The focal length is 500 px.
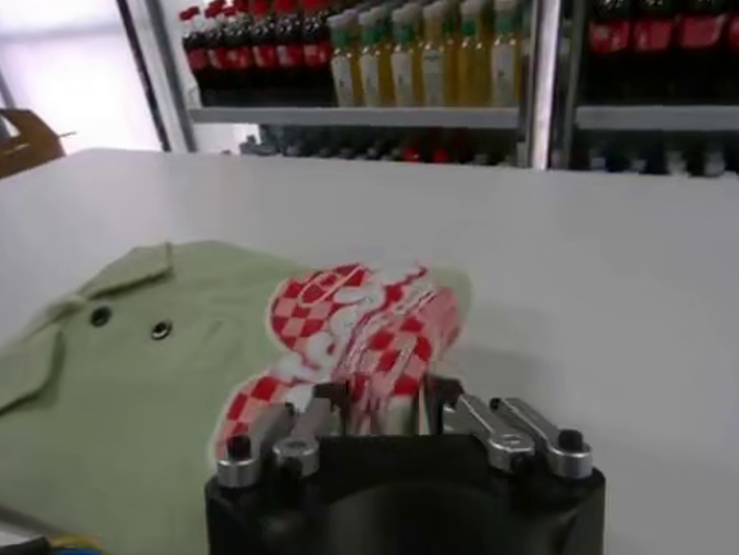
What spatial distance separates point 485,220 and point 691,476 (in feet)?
0.879

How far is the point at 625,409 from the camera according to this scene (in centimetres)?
25.1

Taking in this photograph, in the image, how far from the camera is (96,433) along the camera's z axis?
256mm

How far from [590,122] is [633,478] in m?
0.874

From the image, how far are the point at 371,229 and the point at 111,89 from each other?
232.2 centimetres

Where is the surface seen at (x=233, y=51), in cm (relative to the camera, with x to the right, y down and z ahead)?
(-33.1, -55.2, 121.9)

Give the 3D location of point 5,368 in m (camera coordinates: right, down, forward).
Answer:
(-0.221, 0.055, 0.303)

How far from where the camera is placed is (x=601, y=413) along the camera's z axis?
0.823 feet

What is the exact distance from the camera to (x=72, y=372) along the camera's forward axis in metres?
0.295

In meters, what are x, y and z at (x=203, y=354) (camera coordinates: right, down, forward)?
(-0.095, 0.044, 0.286)

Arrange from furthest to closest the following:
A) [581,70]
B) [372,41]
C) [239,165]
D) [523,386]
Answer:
[372,41] → [581,70] → [239,165] → [523,386]

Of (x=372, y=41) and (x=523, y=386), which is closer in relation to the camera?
(x=523, y=386)

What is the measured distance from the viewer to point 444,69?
103.5 cm

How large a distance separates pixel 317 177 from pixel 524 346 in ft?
1.173

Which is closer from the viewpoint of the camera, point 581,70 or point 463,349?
point 463,349

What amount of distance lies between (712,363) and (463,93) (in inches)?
35.02

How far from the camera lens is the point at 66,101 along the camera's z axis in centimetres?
243.1

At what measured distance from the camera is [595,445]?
0.770ft

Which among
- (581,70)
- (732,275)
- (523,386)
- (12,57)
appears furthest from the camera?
(12,57)

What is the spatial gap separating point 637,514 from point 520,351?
0.108 m

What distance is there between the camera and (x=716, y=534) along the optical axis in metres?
0.195

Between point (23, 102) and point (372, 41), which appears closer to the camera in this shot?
point (372, 41)

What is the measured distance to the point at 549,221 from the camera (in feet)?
1.401
